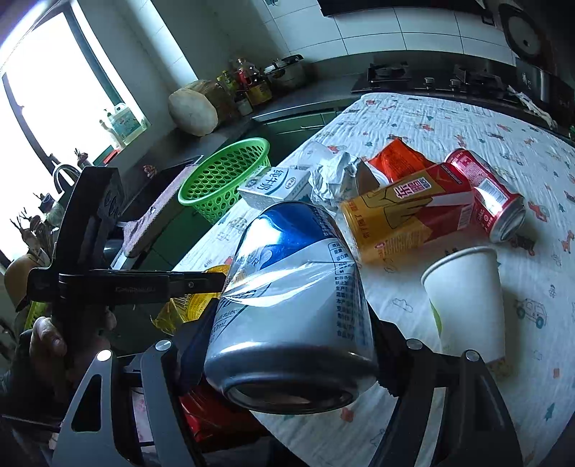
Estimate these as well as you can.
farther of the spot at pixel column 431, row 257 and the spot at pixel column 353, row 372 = the spot at pixel column 431, row 257
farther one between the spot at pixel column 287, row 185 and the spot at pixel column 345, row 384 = the spot at pixel column 287, row 185
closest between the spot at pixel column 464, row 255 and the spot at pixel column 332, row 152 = the spot at pixel column 464, row 255
